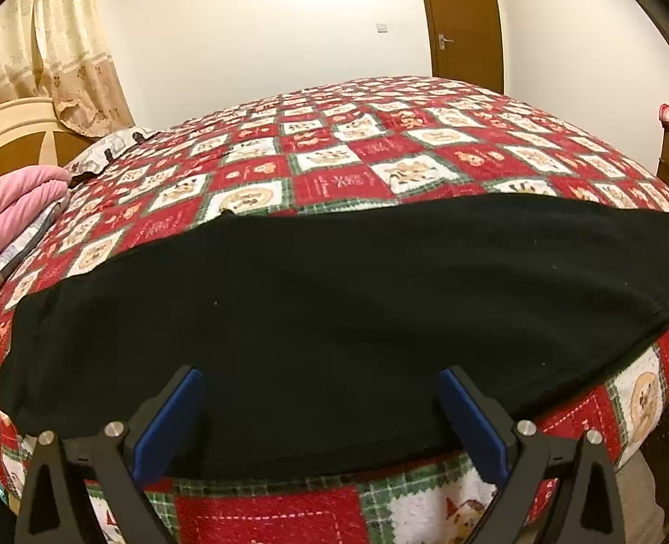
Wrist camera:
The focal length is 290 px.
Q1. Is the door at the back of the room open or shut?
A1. Shut

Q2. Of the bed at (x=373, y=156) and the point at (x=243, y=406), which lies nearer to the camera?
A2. the point at (x=243, y=406)

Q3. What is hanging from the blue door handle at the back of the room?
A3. The handle is silver-coloured, not blue, and nothing hangs from it.

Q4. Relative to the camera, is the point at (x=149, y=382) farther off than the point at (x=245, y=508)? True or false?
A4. true

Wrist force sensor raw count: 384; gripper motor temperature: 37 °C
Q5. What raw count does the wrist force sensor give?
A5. The wrist force sensor gives a raw count of 384.

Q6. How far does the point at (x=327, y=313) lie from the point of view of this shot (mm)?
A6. ~139 millimetres

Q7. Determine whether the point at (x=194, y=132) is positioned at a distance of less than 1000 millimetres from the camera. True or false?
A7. true

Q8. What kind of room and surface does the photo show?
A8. It shows a bedroom, with a bed covered by a patterned blanket.

